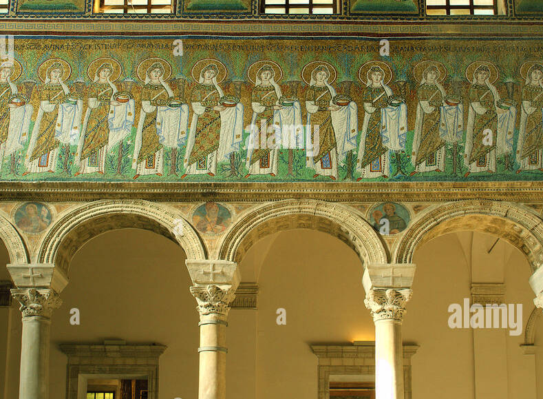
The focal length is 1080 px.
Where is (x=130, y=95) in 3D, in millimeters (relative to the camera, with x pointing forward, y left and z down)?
(14183, 1857, -1368)

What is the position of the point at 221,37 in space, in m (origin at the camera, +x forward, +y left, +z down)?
(14.31, 0.67, -2.15)

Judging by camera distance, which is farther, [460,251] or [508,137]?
[460,251]

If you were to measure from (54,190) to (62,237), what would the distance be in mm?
604

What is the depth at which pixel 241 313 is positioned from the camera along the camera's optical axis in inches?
654

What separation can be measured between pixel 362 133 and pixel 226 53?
6.92 feet

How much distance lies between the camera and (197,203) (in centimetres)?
1377

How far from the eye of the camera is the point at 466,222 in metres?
14.0

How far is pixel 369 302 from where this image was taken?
1355 centimetres

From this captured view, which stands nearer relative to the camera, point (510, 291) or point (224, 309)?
point (224, 309)

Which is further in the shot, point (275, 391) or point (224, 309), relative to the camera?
point (275, 391)

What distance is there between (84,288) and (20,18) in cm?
467

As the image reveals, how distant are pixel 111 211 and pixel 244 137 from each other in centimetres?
195

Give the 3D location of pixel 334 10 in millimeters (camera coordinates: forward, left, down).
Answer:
(14842, -866, -2607)

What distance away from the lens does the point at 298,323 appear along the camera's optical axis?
1685cm

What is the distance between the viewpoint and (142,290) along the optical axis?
1700 cm

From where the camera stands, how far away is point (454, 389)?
16494 mm

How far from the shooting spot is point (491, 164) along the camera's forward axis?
1379cm

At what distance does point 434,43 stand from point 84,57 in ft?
15.3

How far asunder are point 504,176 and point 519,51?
5.72ft

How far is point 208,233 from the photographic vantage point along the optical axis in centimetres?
1368
